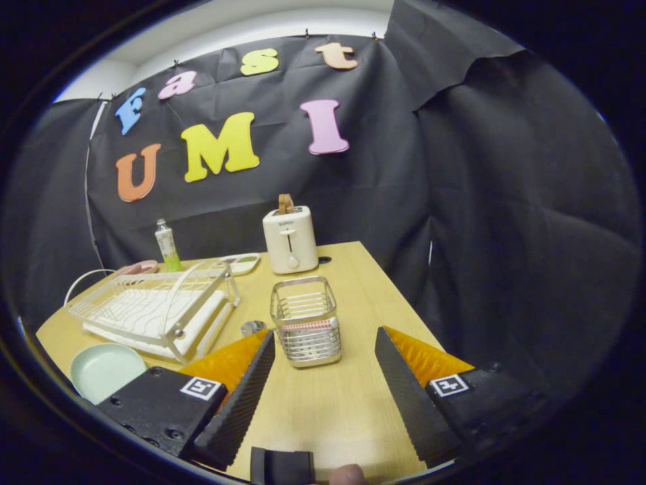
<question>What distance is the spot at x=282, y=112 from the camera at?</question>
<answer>72.2cm</answer>
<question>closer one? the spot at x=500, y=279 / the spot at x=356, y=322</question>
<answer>The spot at x=356, y=322</answer>
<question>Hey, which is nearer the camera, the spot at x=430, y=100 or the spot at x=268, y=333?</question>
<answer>The spot at x=268, y=333</answer>
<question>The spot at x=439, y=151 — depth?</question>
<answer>67.5cm</answer>
